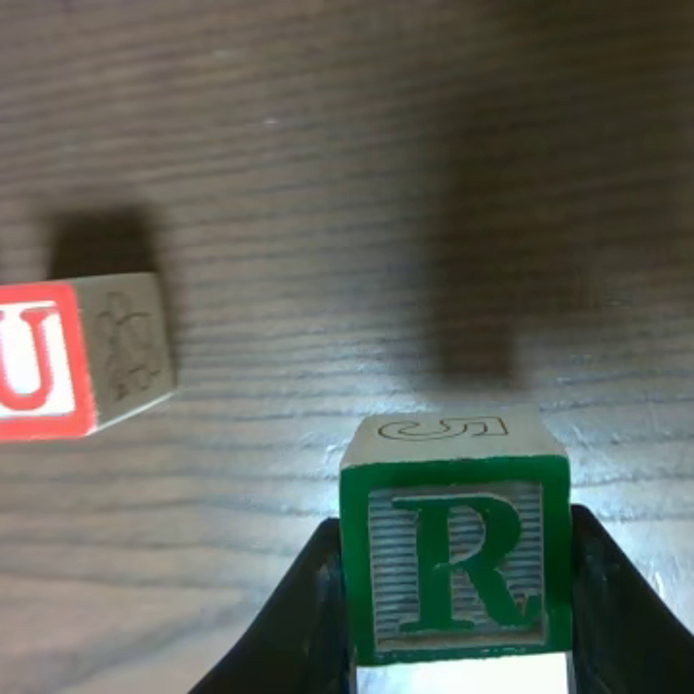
For my lab report, what is the width of the cube at <453, 479>? No need to be exact. Tell me briefly.
=> The cube at <453, 479> has a width of 1 inch.
Need depth of the cube at <453, 479> from the camera. No need to be exact. Tell me briefly.
=> Relative to the camera, the cube at <453, 479> sits at a depth of 3 inches.
